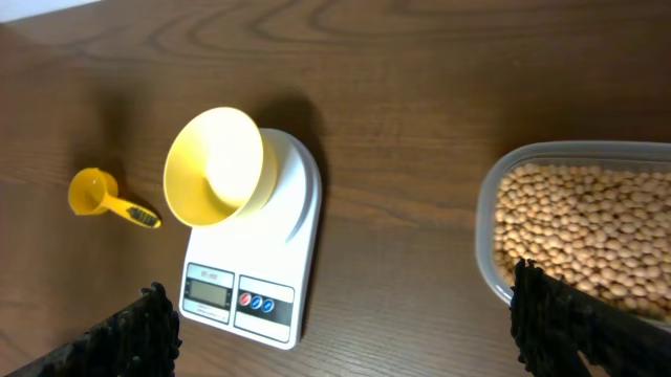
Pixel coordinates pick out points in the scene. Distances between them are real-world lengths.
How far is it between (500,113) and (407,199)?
117mm

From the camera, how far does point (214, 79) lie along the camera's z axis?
1.524 ft

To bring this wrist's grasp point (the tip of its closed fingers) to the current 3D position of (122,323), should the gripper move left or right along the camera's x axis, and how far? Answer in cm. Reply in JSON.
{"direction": "left", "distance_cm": 4.5}

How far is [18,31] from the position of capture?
713 millimetres

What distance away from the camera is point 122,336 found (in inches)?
2.77

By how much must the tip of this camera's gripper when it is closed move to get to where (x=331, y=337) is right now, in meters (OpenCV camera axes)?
(0.000, 0.112, 0.235)

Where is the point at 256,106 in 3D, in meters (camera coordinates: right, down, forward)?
(-0.095, -0.101, 0.426)

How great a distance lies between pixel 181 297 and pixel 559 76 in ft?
1.462

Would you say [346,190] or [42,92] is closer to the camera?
[346,190]

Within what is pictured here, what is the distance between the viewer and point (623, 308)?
0.213 metres

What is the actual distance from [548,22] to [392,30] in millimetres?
150

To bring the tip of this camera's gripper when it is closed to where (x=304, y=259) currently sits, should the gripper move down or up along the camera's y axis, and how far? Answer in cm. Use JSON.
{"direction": "down", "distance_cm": 3.6}

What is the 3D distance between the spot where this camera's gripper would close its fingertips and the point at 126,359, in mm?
50

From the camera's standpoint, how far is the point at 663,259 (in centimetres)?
21.3

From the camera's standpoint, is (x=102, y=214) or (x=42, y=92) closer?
(x=102, y=214)

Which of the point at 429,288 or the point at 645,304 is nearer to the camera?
the point at 645,304

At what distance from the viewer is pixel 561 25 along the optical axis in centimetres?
31.2

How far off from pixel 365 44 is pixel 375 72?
0.132ft

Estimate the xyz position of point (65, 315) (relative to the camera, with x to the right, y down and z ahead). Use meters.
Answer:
(-0.377, 0.182, 0.476)

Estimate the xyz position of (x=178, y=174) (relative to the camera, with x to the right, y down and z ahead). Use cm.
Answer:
(-16.0, -1.3, 35.3)

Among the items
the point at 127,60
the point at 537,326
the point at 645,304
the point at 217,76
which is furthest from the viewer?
the point at 127,60

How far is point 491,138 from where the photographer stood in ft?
1.028

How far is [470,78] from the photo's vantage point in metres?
0.333

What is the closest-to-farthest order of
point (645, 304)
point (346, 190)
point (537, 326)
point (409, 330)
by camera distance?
point (537, 326) < point (645, 304) < point (409, 330) < point (346, 190)

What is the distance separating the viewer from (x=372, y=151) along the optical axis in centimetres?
35.5

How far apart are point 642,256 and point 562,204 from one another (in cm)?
5.3

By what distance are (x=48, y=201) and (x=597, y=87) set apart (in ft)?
2.436
